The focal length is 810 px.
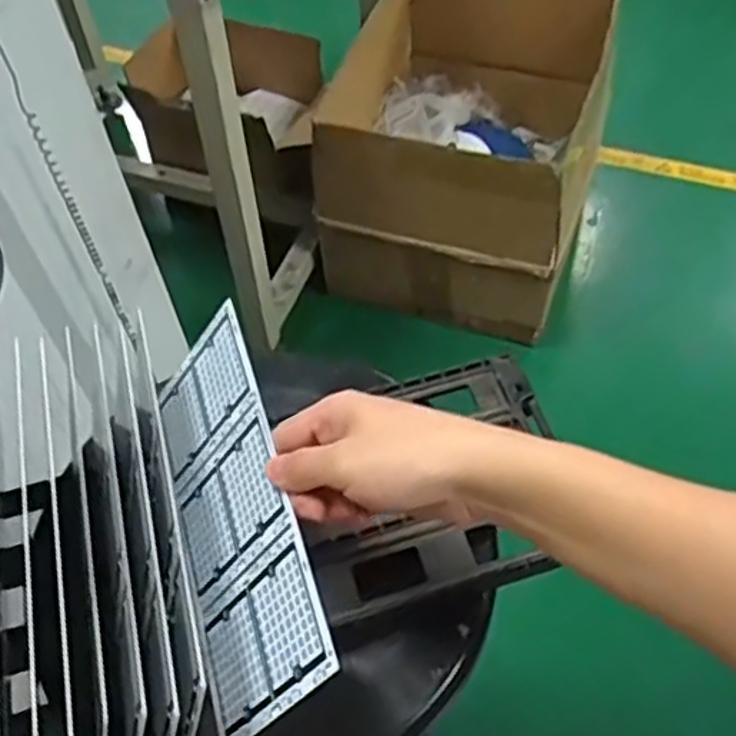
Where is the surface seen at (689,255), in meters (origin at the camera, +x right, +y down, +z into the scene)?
(0.642, -0.225, 1.600)

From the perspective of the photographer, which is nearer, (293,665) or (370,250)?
(293,665)

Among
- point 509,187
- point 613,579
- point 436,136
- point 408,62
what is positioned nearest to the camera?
point 613,579

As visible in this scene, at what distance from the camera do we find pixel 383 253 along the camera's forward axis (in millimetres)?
1389

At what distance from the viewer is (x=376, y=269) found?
1430 millimetres

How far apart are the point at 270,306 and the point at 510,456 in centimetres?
98.4

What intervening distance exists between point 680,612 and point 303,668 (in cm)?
18.3

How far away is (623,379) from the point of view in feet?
5.078

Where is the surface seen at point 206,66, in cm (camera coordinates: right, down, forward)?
(-18.8, -35.1, 93.6)

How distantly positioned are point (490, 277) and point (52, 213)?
74.0 cm

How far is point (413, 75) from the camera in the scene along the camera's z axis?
1.696 metres

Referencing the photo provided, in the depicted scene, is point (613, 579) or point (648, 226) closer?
point (613, 579)

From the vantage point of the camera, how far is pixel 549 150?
1603 millimetres

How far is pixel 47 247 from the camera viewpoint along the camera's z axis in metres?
0.812

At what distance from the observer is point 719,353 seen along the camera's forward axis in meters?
1.559

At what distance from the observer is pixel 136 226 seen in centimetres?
96.2

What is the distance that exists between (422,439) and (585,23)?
50.91 inches

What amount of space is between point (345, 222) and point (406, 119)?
0.278 m

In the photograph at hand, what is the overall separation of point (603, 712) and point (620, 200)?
3.447ft

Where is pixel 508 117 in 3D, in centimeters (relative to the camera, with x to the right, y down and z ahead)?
(29.4, -52.5, 168.1)

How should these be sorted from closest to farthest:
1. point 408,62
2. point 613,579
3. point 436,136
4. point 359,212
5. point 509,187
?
point 613,579
point 509,187
point 359,212
point 436,136
point 408,62

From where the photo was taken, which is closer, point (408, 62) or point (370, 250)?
point (370, 250)

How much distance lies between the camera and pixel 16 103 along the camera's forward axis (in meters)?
0.696
